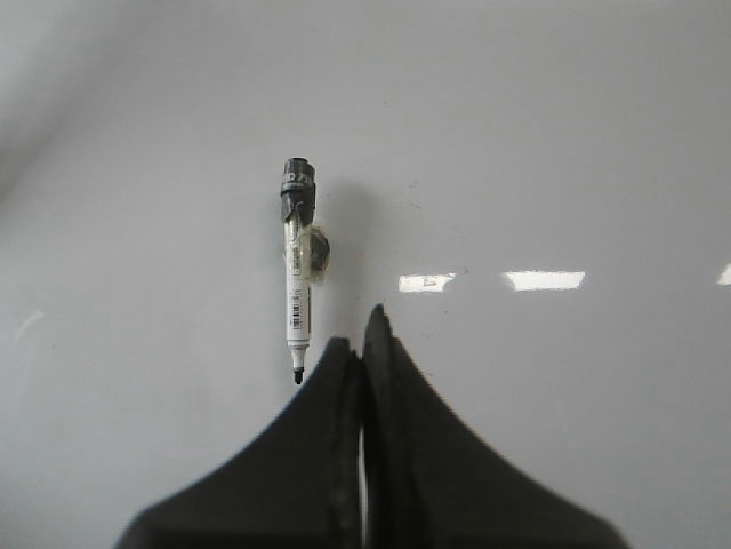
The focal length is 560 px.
Which of point (368, 467) and the marker at (298, 268) is at the greater distance from the camera? Answer in JSON.
Answer:
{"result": "marker at (298, 268)"}
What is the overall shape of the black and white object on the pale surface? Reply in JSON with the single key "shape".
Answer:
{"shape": "long thin cylinder"}
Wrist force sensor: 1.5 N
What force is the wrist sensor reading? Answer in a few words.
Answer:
1.5 N
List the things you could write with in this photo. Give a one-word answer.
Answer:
Marker
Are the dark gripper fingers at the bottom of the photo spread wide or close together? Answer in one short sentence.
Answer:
The gripper fingers are close together.
How far back from the lens is point (600, 373)? Give it in centimetres. Answer in JSON.
Answer:
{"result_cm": 35.4}
